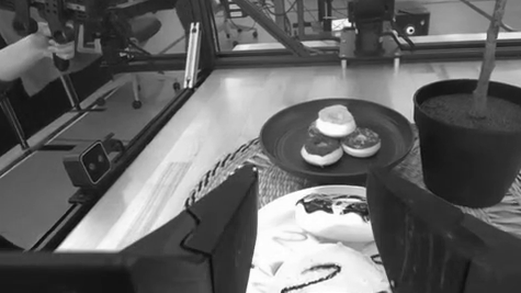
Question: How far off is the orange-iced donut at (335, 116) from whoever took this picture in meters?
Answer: 0.445 meters

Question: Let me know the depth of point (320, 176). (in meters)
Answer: 0.384 meters

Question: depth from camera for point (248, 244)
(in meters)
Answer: 0.098 meters

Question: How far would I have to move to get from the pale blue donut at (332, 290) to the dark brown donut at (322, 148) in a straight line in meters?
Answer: 0.225 meters

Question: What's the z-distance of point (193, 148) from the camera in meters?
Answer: 0.529 meters

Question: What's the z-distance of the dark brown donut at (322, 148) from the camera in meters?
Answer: 0.429 meters

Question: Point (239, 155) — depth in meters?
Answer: 0.489 meters

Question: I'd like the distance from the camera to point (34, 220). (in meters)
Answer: 1.817 meters

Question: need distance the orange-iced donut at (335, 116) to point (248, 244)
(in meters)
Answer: 0.366 meters

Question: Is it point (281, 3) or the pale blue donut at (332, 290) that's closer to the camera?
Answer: the pale blue donut at (332, 290)

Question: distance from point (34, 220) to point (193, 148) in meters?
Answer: 1.674 meters

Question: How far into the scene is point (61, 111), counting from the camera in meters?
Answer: 2.682 meters

